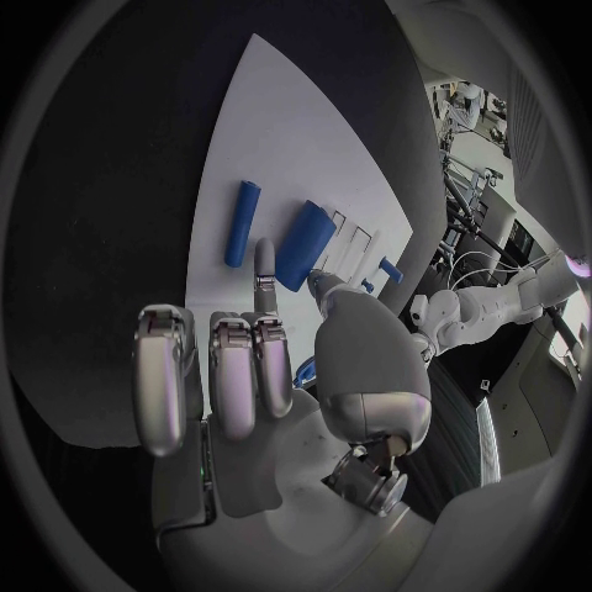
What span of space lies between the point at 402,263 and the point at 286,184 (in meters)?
0.368

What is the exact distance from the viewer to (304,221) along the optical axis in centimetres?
12.9

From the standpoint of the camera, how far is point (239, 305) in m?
0.158

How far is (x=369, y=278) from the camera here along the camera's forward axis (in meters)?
0.267

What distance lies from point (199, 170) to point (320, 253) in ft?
0.351

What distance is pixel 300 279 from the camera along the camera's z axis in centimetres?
14.3

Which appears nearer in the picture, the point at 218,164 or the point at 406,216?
the point at 218,164

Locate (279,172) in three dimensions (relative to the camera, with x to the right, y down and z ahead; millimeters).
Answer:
(-10, -75, 113)

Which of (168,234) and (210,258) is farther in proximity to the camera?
(210,258)

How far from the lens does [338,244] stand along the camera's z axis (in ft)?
0.557

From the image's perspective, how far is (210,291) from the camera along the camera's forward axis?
5.24 inches

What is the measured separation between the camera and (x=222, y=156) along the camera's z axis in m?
0.087

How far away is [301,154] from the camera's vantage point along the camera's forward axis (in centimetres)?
11.3

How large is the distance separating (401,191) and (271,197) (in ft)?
0.725

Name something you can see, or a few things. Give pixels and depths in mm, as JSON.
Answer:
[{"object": "blue block", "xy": [305, 244], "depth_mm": 132}, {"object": "cylinder", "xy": [241, 222], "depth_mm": 105}]

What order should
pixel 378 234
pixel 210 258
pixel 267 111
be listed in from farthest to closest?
pixel 378 234, pixel 210 258, pixel 267 111

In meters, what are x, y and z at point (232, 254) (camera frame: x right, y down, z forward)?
(-0.044, -0.024, 0.114)
